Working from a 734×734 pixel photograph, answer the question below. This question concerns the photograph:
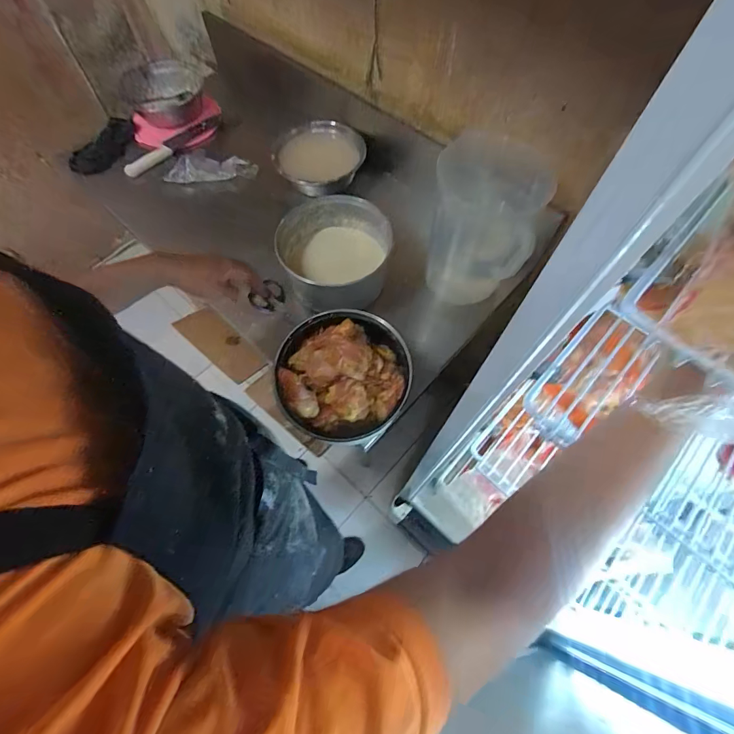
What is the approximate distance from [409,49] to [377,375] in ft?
2.23

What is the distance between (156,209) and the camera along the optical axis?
1072 mm

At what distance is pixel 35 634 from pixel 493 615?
244 millimetres

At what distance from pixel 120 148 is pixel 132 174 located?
0.275 ft

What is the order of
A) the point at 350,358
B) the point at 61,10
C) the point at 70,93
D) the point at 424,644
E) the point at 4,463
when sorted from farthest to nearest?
the point at 70,93, the point at 61,10, the point at 350,358, the point at 424,644, the point at 4,463

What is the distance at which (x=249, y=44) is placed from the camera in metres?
1.16

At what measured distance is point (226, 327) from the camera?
3.517 ft

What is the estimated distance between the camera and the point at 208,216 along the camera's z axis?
1033 millimetres

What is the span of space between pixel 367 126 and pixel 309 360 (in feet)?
2.35

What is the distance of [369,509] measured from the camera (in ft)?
4.88

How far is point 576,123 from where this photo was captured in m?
0.66

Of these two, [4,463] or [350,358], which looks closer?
[4,463]

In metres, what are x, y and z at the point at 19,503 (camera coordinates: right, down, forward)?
(-0.147, 0.058, 0.159)

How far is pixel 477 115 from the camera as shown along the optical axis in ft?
2.47

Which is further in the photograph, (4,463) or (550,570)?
(550,570)

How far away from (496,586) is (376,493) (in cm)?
130.5

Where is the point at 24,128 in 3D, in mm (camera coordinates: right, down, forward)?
(-1355, -944, 1490)

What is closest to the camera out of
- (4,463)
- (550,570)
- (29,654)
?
(29,654)

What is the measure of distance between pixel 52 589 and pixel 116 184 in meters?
1.25

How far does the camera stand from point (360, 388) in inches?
24.11

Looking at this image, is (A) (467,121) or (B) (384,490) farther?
(B) (384,490)

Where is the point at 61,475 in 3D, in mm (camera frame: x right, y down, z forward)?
(-148, 53, 183)

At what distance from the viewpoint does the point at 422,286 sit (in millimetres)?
849
